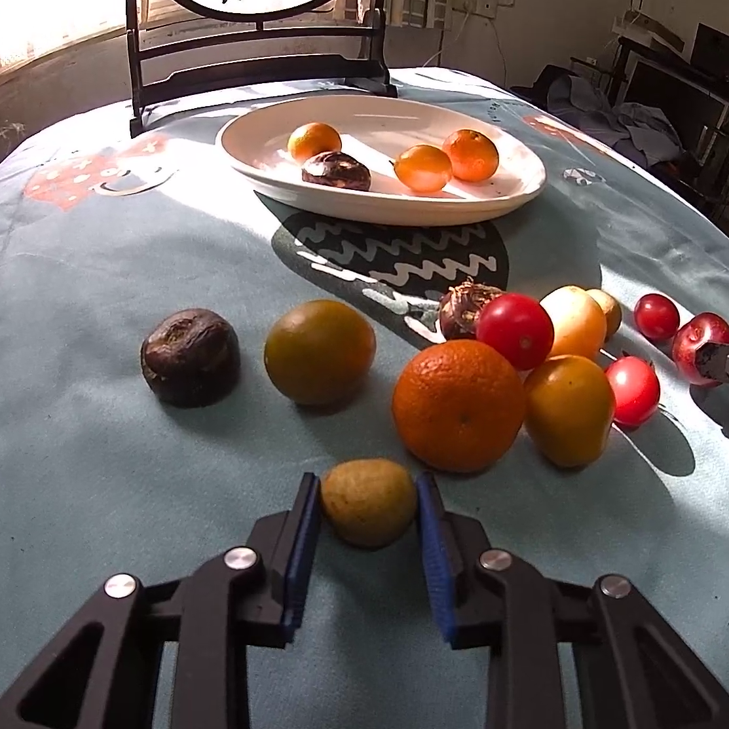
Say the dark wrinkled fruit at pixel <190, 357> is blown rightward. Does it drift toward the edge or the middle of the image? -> the middle
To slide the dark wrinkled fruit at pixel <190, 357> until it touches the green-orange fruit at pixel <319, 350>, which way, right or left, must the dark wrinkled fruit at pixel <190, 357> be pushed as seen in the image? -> right
